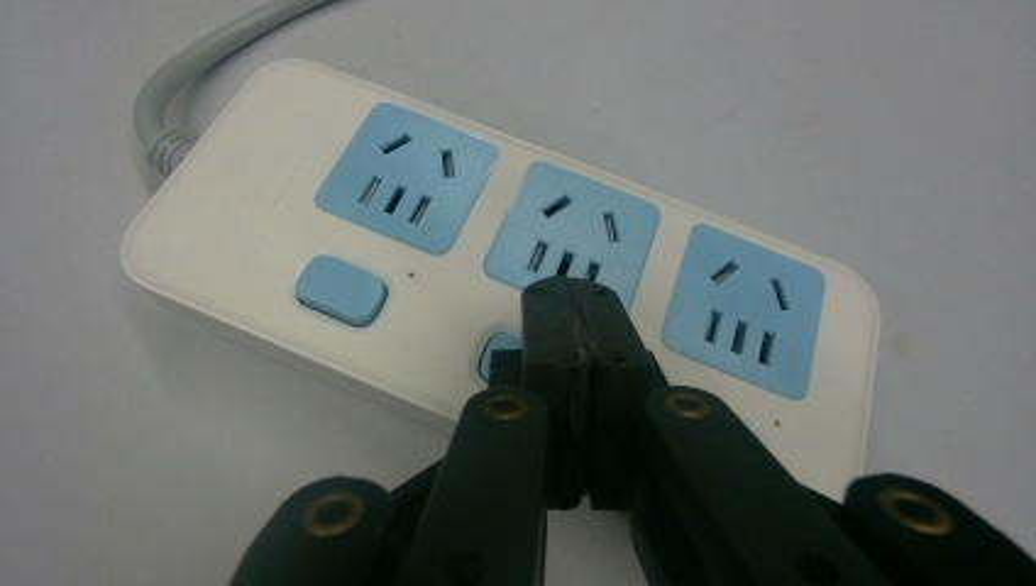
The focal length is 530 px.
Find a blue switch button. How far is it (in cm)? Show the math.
Pixel: (340, 289)
Endpoints: (301, 273), (382, 307)
Size in pixels = sqrt((382 - 301)^2 + (307 - 273)^2) = 88 px
Actual size: about 1.9 cm
Distance from the camera = focal length * actual size / size in pixels = 530 * 1.9 / 88 = 11.4 cm
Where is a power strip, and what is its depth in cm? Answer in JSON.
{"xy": [350, 228], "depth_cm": 12.0}
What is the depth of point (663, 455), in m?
0.064
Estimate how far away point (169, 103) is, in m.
0.153
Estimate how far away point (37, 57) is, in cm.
16.5
